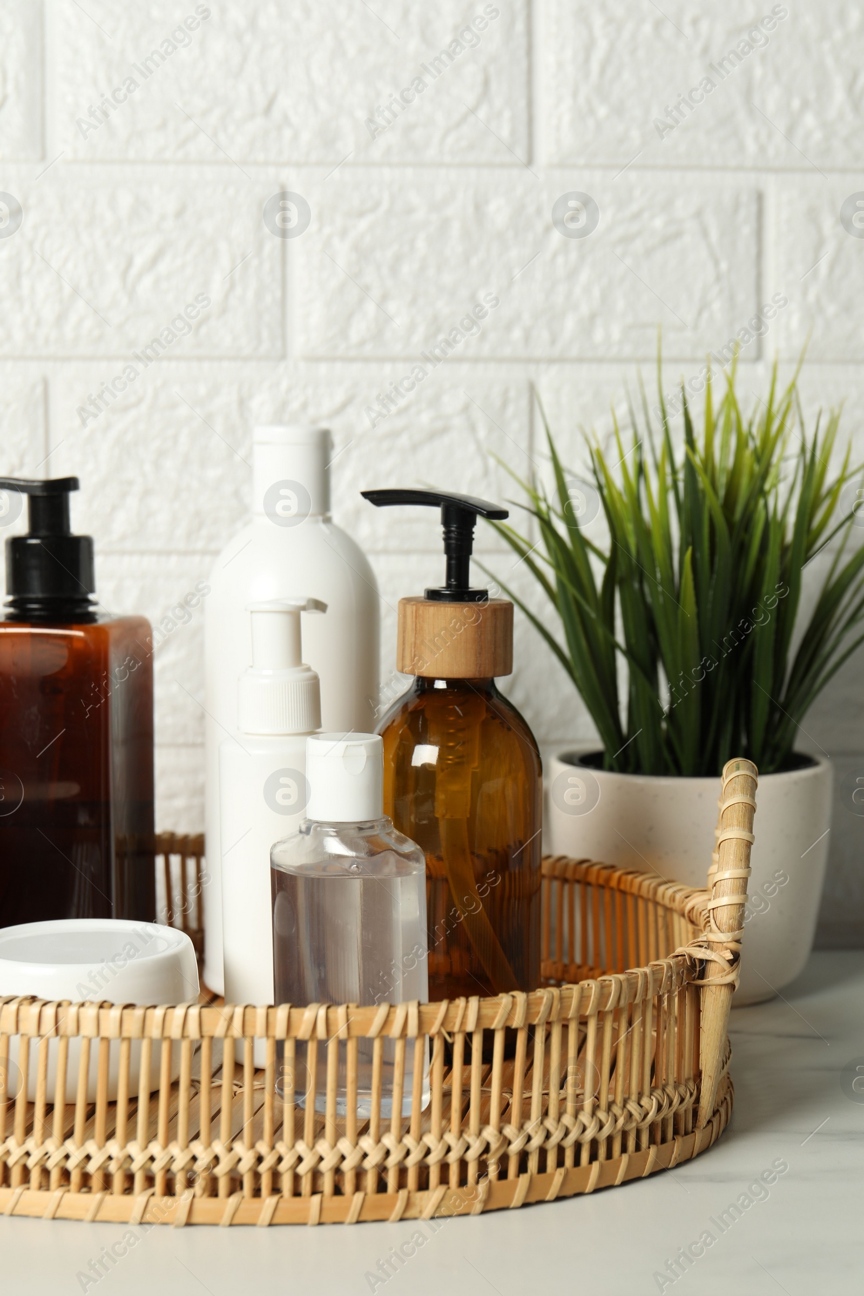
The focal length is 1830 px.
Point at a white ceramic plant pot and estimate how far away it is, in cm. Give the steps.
Location: (688, 848)
Endpoints: (546, 775), (820, 895)
Apparent size = √((820 - 546)² + (895 - 775)²) = 299 px
Actual size ≈ 13.0 cm
Depth = focal length × actual size / apparent size = 1830 × 13.0 / 299 = 79.6 cm
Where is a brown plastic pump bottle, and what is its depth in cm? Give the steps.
Location: (464, 770)
Endpoints: (437, 494), (487, 992)
Apparent size = √((487 - 437)² + (992 - 494)²) = 501 px
Actual size ≈ 18.8 cm
Depth = focal length × actual size / apparent size = 1830 × 18.8 / 501 = 68.7 cm
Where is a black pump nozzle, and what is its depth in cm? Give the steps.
Location: (453, 534)
Endpoints: (423, 490), (486, 599)
Apparent size = √((486 - 423)² + (599 - 490)²) = 126 px
Actual size ≈ 4.7 cm
Depth = focal length × actual size / apparent size = 1830 × 4.7 / 126 = 68.3 cm
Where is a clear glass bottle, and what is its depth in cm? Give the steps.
Location: (349, 912)
Endpoints: (338, 734), (362, 1115)
Apparent size = √((362 - 338)² + (1115 - 734)²) = 382 px
Actual size ≈ 13.1 cm
Depth = focal length × actual size / apparent size = 1830 × 13.1 / 382 = 62.8 cm
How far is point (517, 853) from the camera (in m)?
0.69
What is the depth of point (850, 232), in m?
0.91
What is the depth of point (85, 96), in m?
0.88
